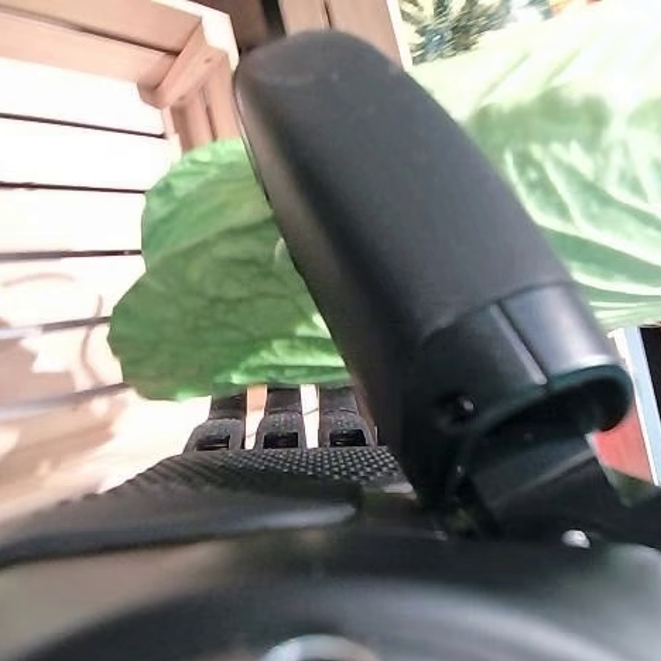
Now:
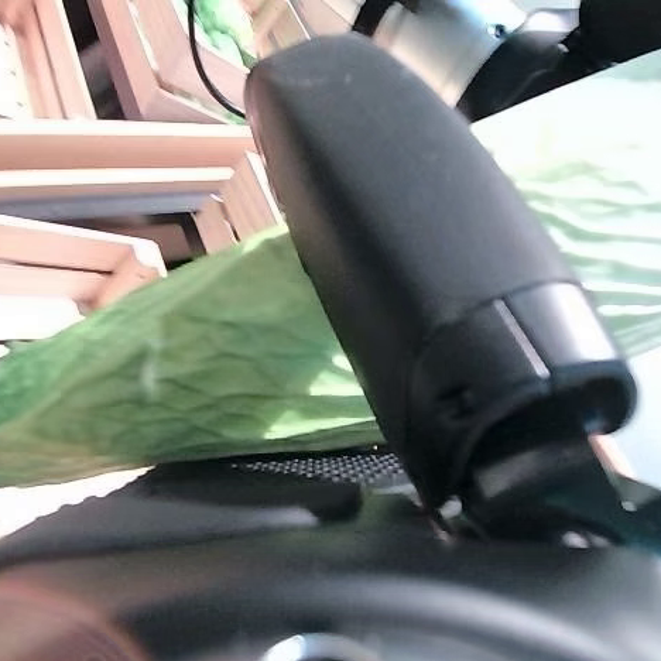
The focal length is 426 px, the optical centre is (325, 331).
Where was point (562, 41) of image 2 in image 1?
out of view
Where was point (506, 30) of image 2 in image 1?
out of view
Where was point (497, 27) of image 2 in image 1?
out of view
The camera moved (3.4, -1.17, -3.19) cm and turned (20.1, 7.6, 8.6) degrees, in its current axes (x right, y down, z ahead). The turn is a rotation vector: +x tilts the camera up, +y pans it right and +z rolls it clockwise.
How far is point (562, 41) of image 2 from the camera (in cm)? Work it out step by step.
In image 1: out of view, so can't triangulate
Depth by eye ≈ 16.3 cm
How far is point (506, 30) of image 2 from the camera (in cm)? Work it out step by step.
In image 1: out of view, so can't triangulate
Depth by eye ≈ 16.6 cm
